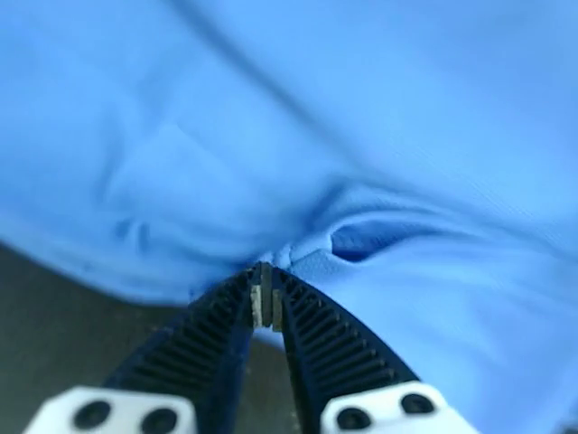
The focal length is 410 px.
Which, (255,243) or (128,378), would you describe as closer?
(128,378)

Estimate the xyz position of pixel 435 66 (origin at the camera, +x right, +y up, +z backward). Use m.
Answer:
(0.049, 0.054, -0.145)

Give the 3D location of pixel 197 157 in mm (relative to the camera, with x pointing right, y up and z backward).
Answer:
(-36, 21, -146)

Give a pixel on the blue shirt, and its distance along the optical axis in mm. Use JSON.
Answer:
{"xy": [361, 136], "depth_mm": 148}

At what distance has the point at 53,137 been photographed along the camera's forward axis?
138 millimetres

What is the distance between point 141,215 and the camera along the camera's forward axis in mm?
151

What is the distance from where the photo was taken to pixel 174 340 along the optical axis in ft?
0.310

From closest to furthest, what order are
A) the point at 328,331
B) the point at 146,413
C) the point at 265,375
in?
the point at 146,413, the point at 328,331, the point at 265,375

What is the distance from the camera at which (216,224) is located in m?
0.153

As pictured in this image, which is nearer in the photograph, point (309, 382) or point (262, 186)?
point (309, 382)

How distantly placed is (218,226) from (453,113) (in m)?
0.096

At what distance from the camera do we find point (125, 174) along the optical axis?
0.145 metres

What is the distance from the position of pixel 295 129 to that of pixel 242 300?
66 millimetres

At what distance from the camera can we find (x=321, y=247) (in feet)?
0.496

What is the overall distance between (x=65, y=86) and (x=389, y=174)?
4.55 inches

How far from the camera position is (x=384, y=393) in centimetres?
7.8

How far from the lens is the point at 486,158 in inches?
6.01

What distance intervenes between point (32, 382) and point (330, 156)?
0.533 feet
